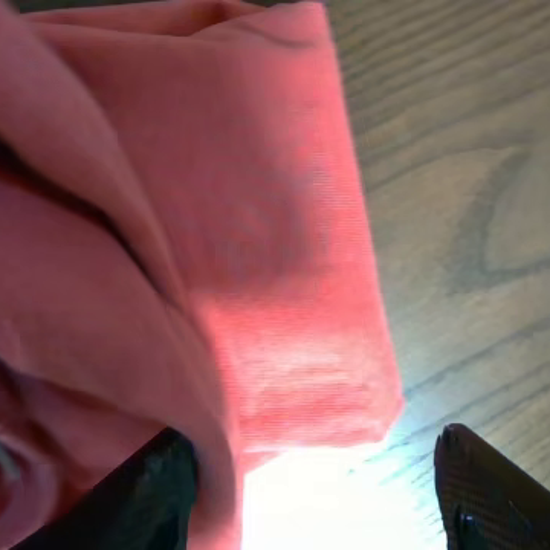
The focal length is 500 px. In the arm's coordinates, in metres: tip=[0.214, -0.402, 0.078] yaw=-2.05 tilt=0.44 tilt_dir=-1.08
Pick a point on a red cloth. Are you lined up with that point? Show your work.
Red cloth: at (90, 165)
Going straight down, the gripper lands at: (267, 374)
Error right in the picture ≈ -0.044 m
Error up in the picture ≈ 0.057 m
Picture right, in the arm's axes = (cos(yaw), sin(yaw)) = (cos(-2.05), sin(-2.05)) = (-0.461, -0.887)
Picture up, in the arm's axes = (-sin(yaw), cos(yaw)) = (0.887, -0.461)
Move = error right × picture right + error up × picture up = -0.044 × (-0.461, -0.887) + 0.057 × (0.887, -0.461) = (0.071, 0.013) m
New position = tip + move = (0.214, -0.402) + (0.071, 0.013) = (0.285, -0.389) m
Length of the move = √(0.071² + 0.013²) = 0.072 m
Lined up (within 0.02 m)? 0.072 ≥ 0.02, so no
